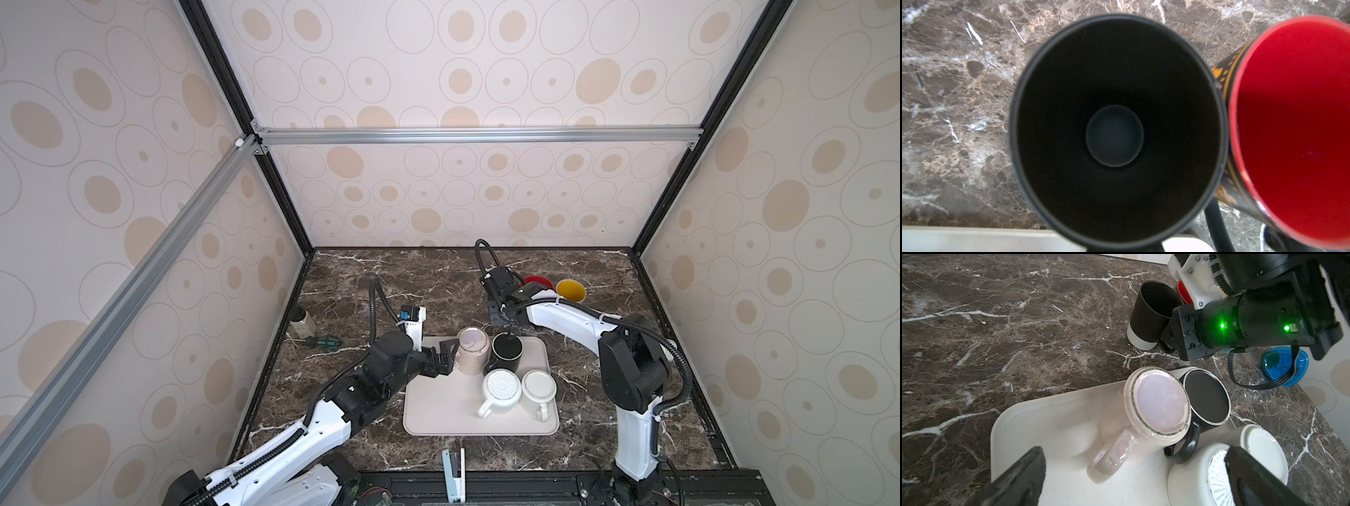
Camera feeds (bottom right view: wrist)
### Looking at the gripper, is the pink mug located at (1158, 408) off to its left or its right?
Right.

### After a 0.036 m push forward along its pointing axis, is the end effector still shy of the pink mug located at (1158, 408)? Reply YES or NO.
YES.

